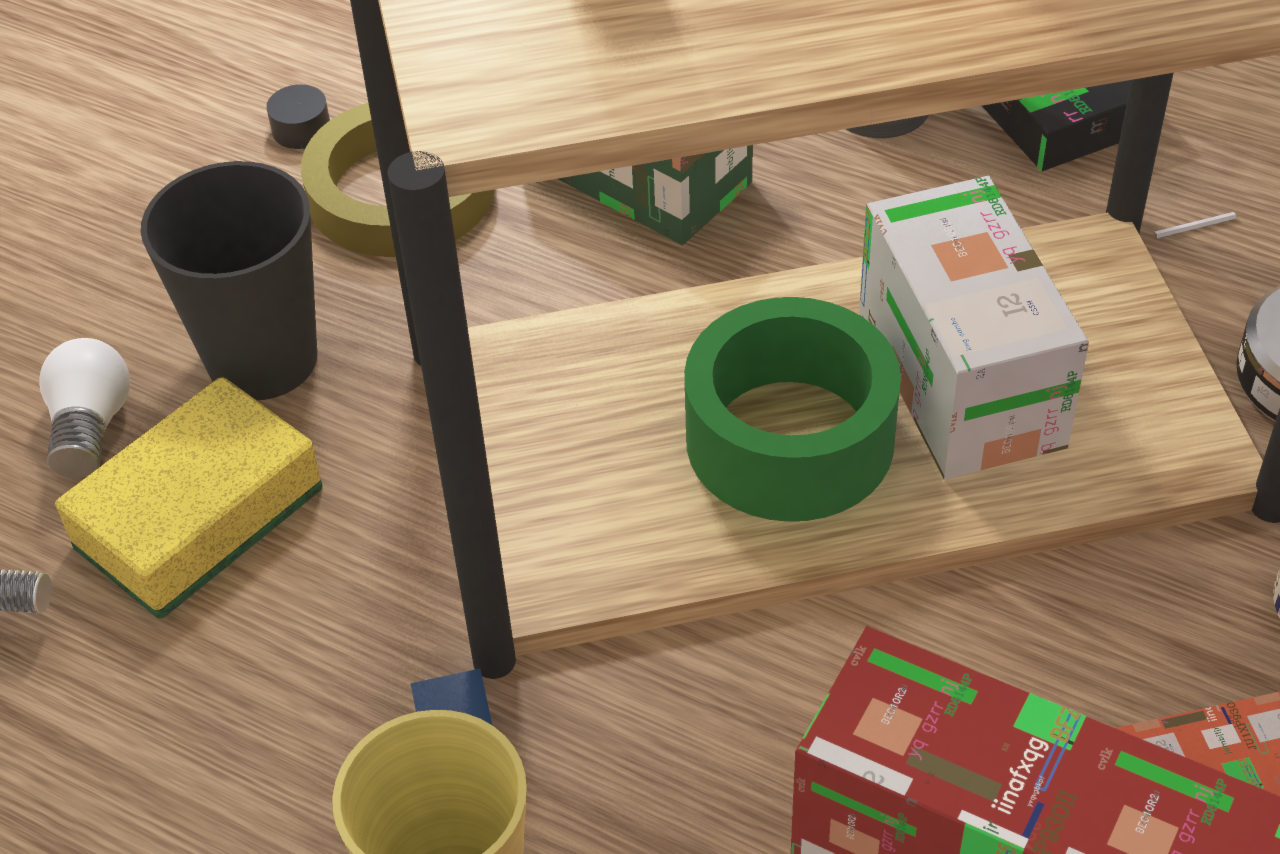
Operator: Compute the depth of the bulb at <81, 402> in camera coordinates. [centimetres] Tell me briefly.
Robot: The camera is 99.9 cm from the bulb at <81, 402>.
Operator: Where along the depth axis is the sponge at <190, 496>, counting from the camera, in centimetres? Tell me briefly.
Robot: It's 95.6 cm away.
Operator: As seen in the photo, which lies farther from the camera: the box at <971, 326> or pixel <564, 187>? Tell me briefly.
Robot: It would be pixel <564, 187>.
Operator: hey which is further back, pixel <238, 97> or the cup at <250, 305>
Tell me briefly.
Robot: It's pixel <238, 97>.
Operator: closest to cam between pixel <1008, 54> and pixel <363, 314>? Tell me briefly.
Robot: It looks like pixel <1008, 54> is nearer.
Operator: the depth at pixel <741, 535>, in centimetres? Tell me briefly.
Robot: Depth: 95.6 cm.
